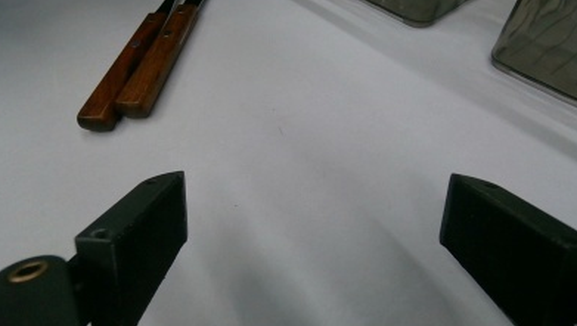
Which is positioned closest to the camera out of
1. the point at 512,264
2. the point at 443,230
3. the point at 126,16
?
the point at 512,264

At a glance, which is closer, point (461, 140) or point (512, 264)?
point (512, 264)

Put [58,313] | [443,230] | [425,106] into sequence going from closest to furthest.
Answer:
[58,313] → [443,230] → [425,106]

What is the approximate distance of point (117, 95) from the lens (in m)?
0.16

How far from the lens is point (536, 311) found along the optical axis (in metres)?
0.06

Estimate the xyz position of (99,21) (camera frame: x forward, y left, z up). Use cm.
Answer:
(22.4, 13.4, 10.1)

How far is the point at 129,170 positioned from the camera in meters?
0.14

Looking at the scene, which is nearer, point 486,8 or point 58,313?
point 58,313

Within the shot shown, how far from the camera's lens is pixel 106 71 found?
0.616 feet

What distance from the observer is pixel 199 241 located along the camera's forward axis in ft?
0.39

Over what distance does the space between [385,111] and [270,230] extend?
0.08m

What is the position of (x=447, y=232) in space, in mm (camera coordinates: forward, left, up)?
(90, -45, -19)

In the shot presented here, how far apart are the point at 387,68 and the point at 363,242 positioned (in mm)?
99

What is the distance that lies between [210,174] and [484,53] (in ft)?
0.51

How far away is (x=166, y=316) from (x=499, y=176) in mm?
134

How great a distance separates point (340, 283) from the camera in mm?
108

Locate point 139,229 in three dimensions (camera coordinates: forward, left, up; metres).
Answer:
(0.065, 0.031, -0.014)

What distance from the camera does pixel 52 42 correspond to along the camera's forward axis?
213 millimetres

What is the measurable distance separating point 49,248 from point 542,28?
22.4 cm

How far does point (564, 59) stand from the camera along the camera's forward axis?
0.460ft

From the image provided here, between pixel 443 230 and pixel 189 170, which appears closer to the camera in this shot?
pixel 443 230

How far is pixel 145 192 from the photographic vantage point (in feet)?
0.25

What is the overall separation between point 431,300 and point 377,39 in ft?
0.47
